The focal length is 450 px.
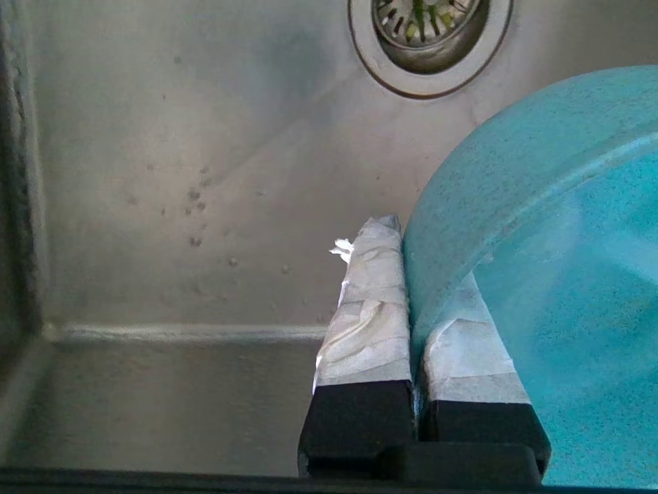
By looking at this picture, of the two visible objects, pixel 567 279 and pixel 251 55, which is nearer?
pixel 567 279

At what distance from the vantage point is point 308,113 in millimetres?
306

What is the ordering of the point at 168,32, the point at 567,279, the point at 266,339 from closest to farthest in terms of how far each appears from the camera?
the point at 567,279
the point at 168,32
the point at 266,339

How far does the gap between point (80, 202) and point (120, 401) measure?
0.427 feet

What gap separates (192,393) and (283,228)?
0.432 feet

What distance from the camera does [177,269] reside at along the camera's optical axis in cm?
33.5

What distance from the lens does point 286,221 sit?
341 mm

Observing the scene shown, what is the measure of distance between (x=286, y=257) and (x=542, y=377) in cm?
22.9

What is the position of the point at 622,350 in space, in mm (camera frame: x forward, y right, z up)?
(150, 105, -37)

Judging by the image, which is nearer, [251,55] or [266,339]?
[251,55]

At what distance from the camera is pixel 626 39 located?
0.327m

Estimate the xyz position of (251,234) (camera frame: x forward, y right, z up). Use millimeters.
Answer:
(339, -56, 9)

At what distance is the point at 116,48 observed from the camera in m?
0.263

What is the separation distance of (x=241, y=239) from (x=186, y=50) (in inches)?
5.17

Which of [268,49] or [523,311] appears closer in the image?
[523,311]

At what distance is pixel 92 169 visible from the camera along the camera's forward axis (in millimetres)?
293

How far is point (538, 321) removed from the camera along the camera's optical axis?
0.157 meters

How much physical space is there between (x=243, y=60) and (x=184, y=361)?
208mm

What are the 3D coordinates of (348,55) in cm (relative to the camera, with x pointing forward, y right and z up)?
(29.3, 1.4, 12.5)

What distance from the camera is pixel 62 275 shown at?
0.315 meters

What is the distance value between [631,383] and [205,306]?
283 mm

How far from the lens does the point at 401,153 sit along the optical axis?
335 mm

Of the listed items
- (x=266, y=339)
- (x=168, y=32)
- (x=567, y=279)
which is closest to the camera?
(x=567, y=279)
